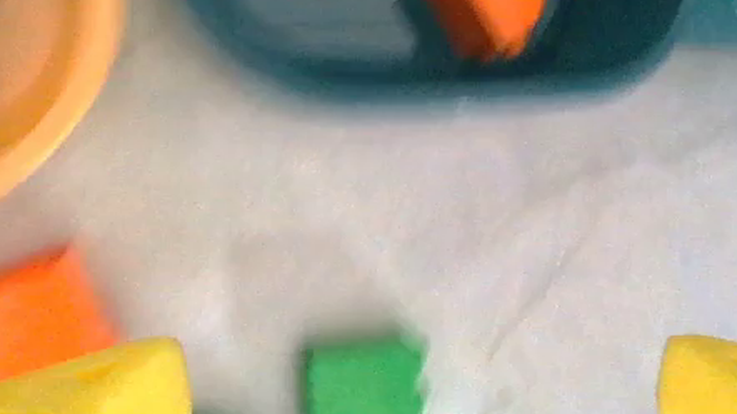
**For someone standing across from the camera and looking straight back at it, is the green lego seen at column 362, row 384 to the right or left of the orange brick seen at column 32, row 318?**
left

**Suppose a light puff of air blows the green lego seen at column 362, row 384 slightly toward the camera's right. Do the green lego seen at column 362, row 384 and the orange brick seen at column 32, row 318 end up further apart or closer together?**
further apart

